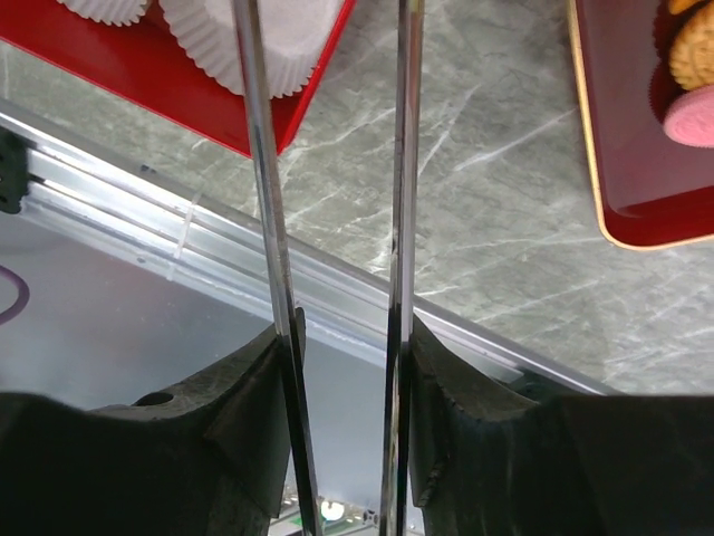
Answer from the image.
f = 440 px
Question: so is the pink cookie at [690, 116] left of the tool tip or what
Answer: No.

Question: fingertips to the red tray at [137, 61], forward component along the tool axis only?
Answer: 4.1 in.

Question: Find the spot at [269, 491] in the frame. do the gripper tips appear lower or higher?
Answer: Higher.

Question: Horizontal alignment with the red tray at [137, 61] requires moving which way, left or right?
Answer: Left.

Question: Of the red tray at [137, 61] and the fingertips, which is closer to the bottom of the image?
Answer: The fingertips.

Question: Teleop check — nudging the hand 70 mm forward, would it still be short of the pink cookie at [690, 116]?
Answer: Yes.

